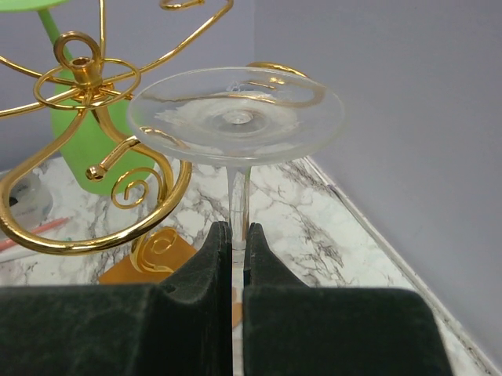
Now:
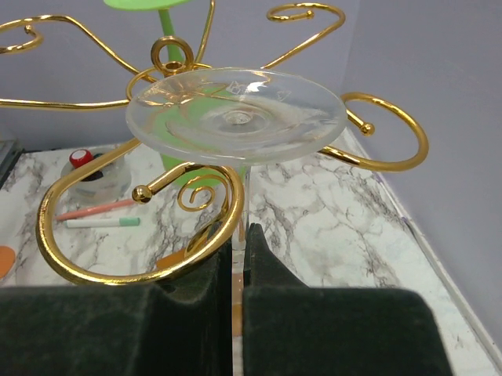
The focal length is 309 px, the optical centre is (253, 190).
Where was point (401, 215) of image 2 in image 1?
[326, 183]
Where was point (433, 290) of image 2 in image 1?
[363, 242]
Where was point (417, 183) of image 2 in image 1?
[334, 152]
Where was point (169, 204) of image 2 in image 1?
[100, 216]
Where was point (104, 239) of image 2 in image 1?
[33, 268]
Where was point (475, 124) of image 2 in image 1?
[369, 90]
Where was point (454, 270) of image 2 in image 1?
[377, 221]
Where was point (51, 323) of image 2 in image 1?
on the gripper
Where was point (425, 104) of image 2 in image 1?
[327, 79]
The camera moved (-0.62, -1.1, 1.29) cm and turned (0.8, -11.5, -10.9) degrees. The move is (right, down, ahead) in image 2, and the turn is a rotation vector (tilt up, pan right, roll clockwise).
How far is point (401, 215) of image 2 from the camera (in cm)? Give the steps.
Same point in image 1: (326, 183)
Lens distortion: small
Without the rotation = (326, 183) rotated by (-0.8, 11.5, 10.9) degrees = (395, 208)
Parallax in y = 208 - 215 = -7 px, too small to triangulate
Depth by eye ≈ 52.0 cm
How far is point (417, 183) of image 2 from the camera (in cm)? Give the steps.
Same point in image 1: (334, 152)
Lens distortion: small
Without the rotation = (334, 152) rotated by (-0.8, 11.5, 10.9) degrees = (410, 177)
Parallax in x = 410 - 417 = -7 px, too small to triangulate
Depth by eye ≈ 49.5 cm
